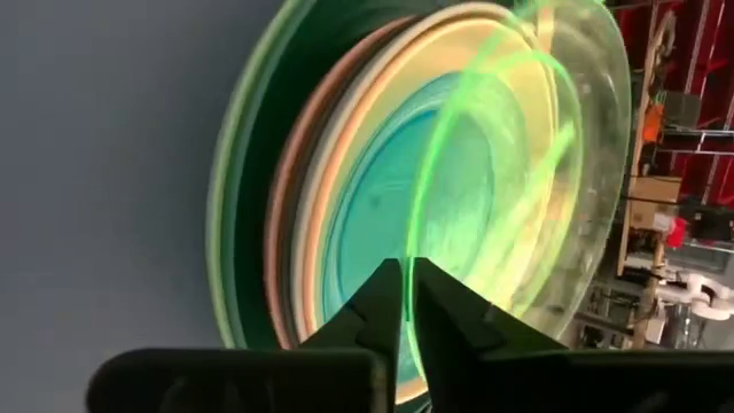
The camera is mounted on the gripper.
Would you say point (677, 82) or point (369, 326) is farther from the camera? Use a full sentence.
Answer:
Of point (677, 82) and point (369, 326), the more remote from the camera is point (677, 82).
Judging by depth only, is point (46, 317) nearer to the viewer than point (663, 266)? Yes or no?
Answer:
Yes
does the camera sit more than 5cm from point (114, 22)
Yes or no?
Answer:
Yes
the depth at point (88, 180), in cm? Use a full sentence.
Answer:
Relative to the camera, point (88, 180) sits at a depth of 11.4cm.
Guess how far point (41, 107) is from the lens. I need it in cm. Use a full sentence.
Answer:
Point (41, 107) appears at a camera distance of 10.3cm.
